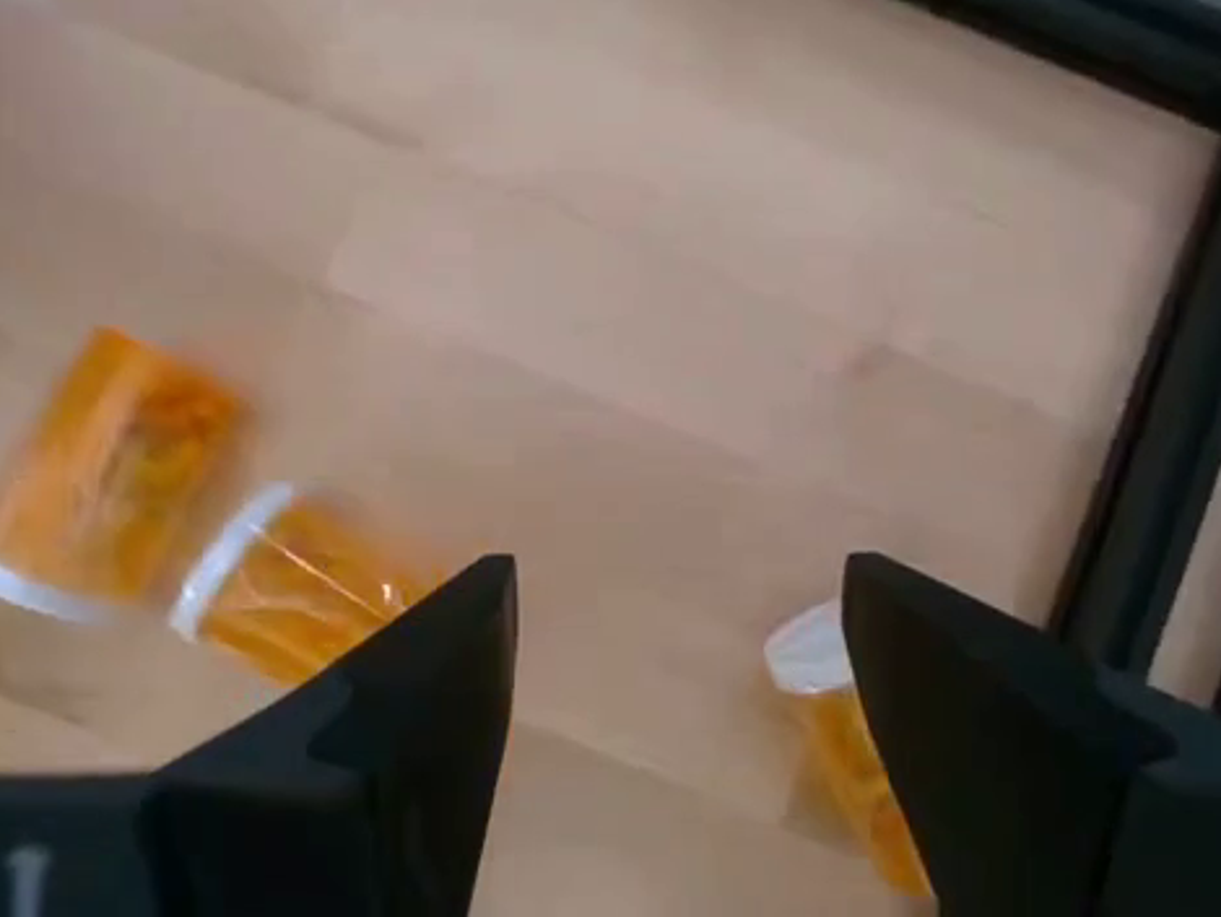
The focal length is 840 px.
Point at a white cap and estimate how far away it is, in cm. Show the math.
Location: (809, 658)
Endpoints: (800, 617), (814, 694)
Apparent size = √((814 - 800)² + (694 - 617)²) = 78 px
Real size ≈ 2.3 cm
Depth = focal length · real size / apparent size = 840 · 2.3 / 78 = 24.8 cm
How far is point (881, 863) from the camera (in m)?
0.241
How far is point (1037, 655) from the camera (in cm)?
7.1
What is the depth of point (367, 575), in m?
0.238
